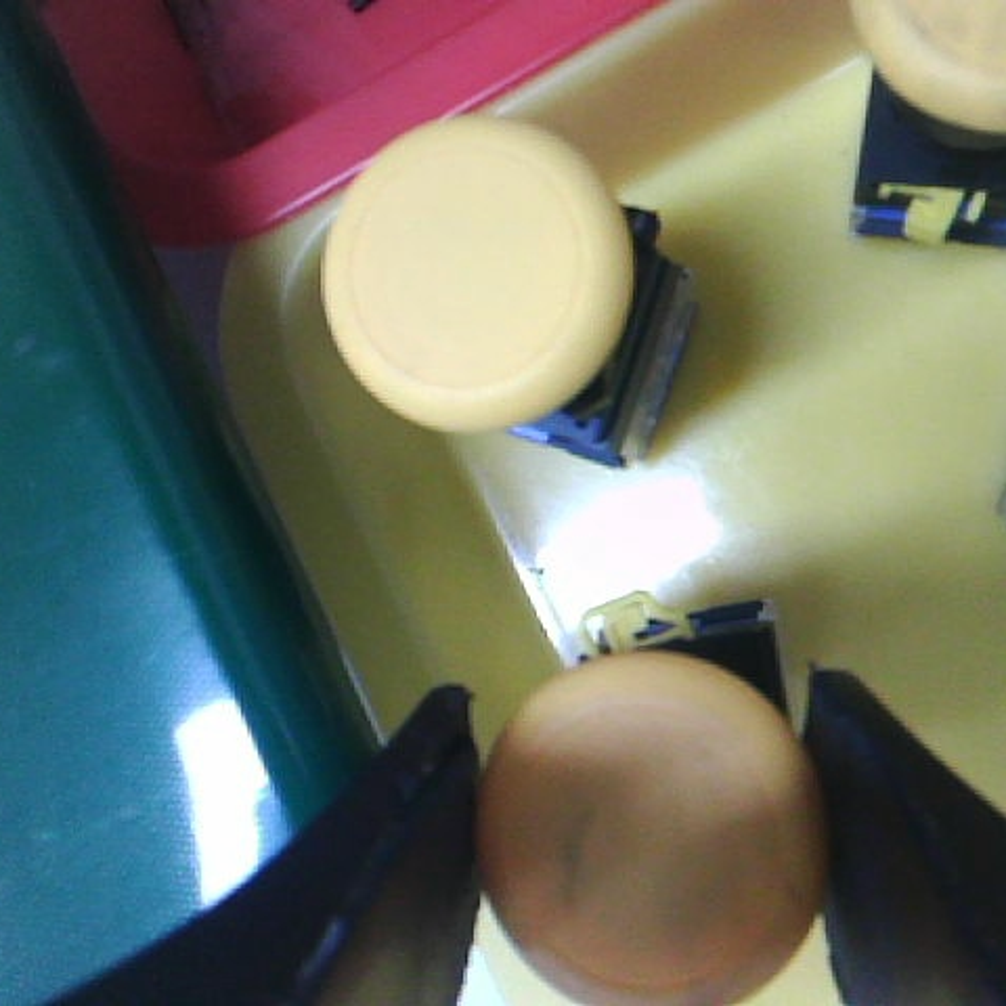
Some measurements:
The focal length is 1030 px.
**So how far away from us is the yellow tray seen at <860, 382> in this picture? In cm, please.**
19.0 cm

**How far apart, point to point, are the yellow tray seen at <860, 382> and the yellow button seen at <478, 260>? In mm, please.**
91 mm

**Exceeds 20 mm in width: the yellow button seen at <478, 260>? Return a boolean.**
true

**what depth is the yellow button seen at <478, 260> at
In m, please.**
0.122 m

